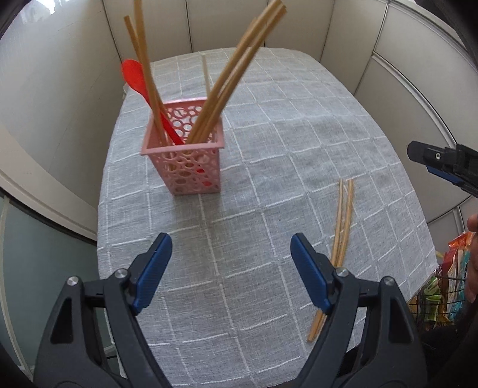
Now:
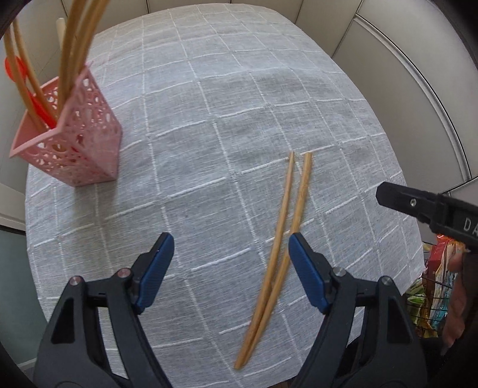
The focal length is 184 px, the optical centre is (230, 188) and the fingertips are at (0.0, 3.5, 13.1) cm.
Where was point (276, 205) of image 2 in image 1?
[334, 213]
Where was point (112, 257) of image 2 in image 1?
[217, 252]
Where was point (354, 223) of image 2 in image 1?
[382, 227]
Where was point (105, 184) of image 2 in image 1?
[209, 195]
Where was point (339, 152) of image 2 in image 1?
[369, 178]
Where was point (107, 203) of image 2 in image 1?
[213, 210]
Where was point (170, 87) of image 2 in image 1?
[252, 125]
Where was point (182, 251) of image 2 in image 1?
[277, 244]
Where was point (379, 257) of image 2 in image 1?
[401, 253]
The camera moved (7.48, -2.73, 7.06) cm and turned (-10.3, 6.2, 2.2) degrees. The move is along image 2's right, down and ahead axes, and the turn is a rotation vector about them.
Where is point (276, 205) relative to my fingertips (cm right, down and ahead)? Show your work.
Same point in image 1: (334, 213)
Lens distortion: too large to triangulate
Depth ≈ 16.6 cm
Right of the camera = (x - centre x) × depth / focal length = (276 - 230) × 16.6 / 184 = 4.2 cm
Down from the camera = (y - centre y) × depth / focal length = (205 - 188) × 16.6 / 184 = 1.5 cm
Offset = (right, down, depth) - fingertips = (4.2, 1.5, 16.6) - (0.0, 3.5, 13.1) = (4.2, -2.0, 3.5) cm
Between the fingers? no
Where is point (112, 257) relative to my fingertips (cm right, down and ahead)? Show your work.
Same point in image 1: (217, 252)
Lens distortion: too large to triangulate
Depth ≈ 13.6 cm
Right of the camera ≈ -10.9 cm
Down from the camera ≈ 6.4 cm
Offset = (right, down, depth) - fingertips = (-10.9, 6.4, 13.6) - (0.0, 3.5, 13.1) = (-10.9, 2.9, 0.5) cm
Between the fingers? no
